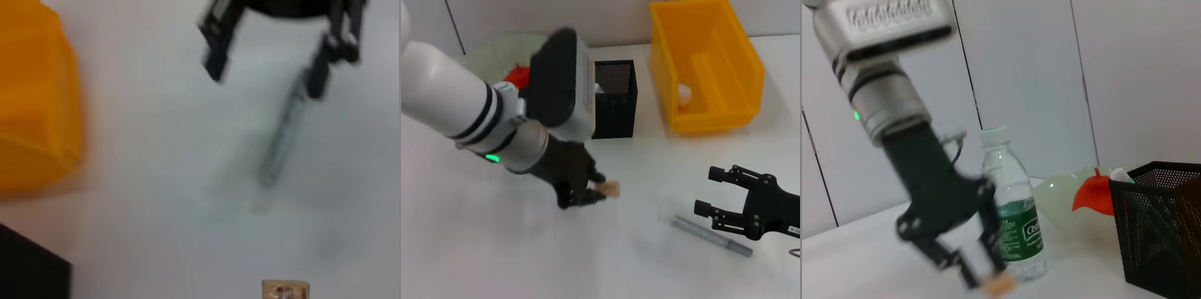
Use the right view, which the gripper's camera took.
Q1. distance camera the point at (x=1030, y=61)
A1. 79.4 cm

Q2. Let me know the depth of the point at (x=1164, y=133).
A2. 58.7 cm

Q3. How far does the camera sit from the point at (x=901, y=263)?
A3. 56.4 cm

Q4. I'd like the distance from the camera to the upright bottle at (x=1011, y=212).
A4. 41.5 cm

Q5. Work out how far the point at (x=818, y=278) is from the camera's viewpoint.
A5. 56.9 cm

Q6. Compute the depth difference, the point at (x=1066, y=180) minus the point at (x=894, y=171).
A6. -25.8 cm

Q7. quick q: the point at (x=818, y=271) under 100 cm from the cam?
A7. yep

